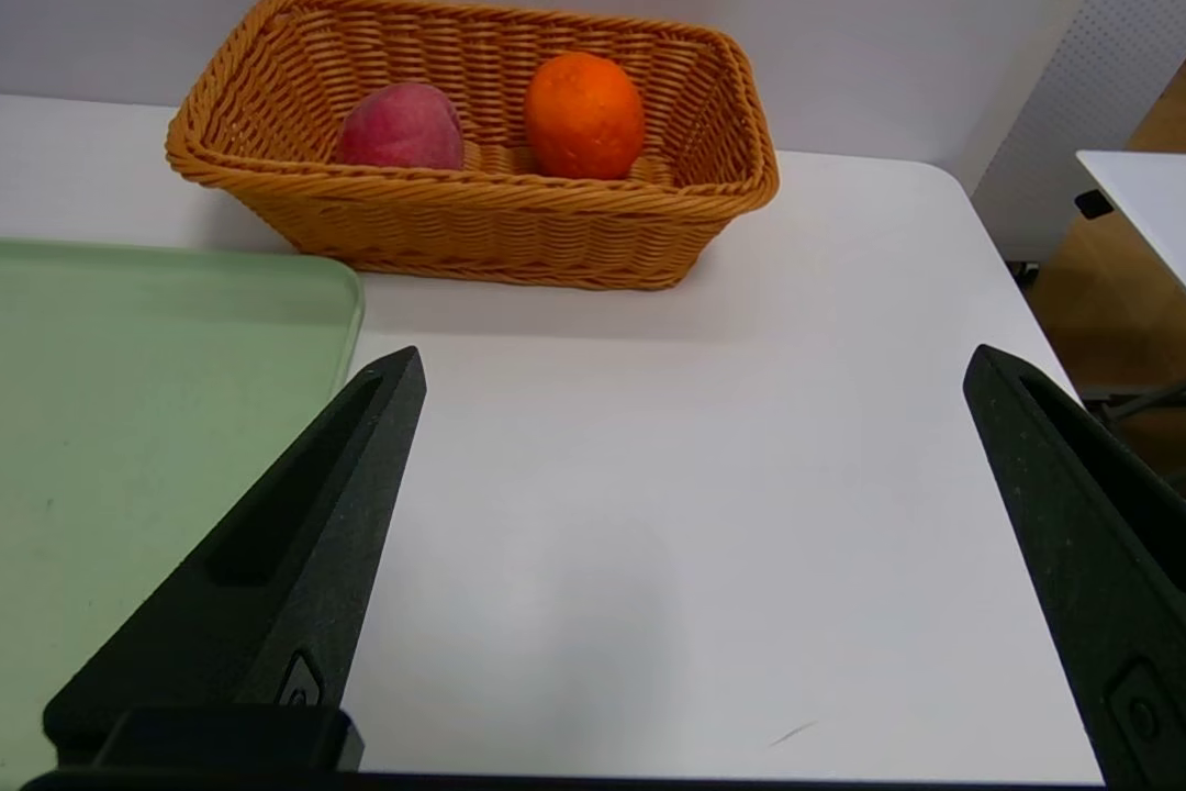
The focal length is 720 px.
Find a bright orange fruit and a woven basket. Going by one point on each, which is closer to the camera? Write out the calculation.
Bright orange fruit: at (583, 97), depth ~ 40.2 cm
Woven basket: at (490, 221), depth ~ 35.7 cm
Depths: 35.7 < 40.2
Closer: woven basket
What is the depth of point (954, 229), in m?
0.500
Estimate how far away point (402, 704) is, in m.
0.261
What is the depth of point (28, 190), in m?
0.426
